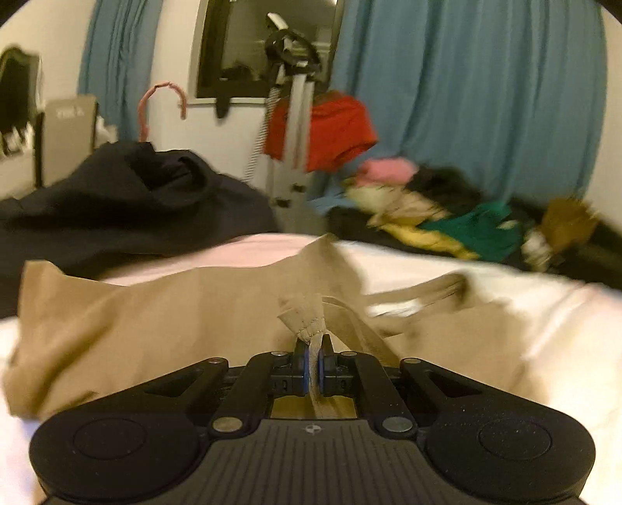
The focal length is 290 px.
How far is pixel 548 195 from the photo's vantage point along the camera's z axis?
121.6 centimetres

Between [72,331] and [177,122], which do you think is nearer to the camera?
[72,331]

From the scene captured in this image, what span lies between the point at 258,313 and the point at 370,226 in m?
0.778

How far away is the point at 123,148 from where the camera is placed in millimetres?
237

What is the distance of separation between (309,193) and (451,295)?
943mm

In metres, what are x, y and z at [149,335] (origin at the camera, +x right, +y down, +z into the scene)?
(-0.141, 0.057, 0.217)

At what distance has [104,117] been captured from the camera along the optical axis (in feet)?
3.531

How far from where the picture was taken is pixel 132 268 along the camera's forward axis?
28.7cm

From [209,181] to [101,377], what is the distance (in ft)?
0.775

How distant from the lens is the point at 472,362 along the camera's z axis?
216mm

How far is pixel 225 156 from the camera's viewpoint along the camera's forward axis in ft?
4.341

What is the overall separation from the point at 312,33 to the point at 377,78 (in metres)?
0.511

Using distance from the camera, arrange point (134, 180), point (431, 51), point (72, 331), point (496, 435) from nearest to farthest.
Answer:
point (496, 435), point (72, 331), point (134, 180), point (431, 51)

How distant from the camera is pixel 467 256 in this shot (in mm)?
856

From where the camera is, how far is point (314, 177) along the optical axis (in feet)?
3.772

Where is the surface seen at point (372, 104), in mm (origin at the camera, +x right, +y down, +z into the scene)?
(246, -696, 1056)

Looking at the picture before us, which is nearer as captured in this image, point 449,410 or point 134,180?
point 449,410

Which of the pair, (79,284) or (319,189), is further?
(319,189)

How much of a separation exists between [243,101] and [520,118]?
1384 millimetres

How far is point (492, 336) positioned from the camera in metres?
0.235

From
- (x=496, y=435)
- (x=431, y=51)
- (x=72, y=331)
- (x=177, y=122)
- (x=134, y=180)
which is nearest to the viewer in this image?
(x=496, y=435)

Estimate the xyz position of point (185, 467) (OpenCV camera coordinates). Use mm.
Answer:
(-25, 39, 43)

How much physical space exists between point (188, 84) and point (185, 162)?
128.3 centimetres
